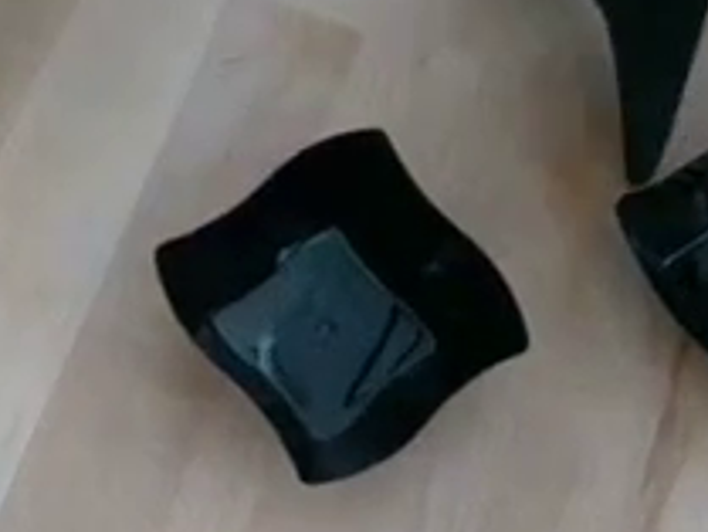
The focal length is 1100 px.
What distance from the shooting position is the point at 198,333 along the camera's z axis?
0.322 meters

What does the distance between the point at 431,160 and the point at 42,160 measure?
13.0cm

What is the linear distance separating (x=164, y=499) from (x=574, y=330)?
14.8 centimetres

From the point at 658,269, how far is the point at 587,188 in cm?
4.5

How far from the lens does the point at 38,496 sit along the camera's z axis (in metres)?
0.318

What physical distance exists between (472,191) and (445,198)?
0.034 feet

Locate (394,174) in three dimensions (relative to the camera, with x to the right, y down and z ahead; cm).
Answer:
(1.2, -2.7, 34.2)

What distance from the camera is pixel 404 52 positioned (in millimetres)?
400

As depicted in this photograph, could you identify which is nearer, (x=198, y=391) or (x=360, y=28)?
(x=198, y=391)

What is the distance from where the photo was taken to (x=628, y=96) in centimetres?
37.7

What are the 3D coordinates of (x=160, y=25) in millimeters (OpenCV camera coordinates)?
(-66, -81, 384)

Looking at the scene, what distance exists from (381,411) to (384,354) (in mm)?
20

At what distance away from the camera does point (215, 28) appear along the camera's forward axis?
38.8 cm

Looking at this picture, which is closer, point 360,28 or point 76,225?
point 76,225

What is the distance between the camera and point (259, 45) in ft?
1.278

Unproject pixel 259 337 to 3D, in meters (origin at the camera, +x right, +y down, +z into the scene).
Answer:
(-0.029, 0.022, 0.336)

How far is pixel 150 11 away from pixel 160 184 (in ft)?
0.211

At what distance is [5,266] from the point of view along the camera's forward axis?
0.342m

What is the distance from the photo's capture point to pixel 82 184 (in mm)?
357

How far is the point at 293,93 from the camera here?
0.385m
